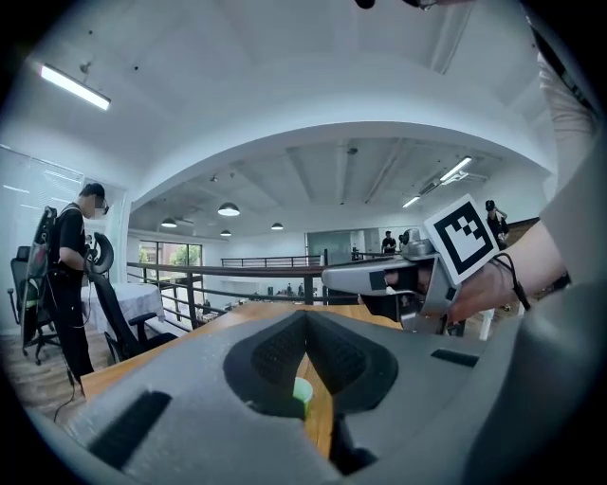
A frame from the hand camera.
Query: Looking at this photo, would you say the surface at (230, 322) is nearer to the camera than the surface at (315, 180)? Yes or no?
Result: Yes
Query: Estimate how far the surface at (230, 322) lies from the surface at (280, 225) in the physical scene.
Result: About 5.84 meters
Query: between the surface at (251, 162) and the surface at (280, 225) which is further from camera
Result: The surface at (280, 225)
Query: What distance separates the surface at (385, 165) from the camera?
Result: About 3.57 meters
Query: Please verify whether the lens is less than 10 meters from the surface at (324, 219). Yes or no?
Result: Yes
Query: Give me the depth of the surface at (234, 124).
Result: About 1.25 meters
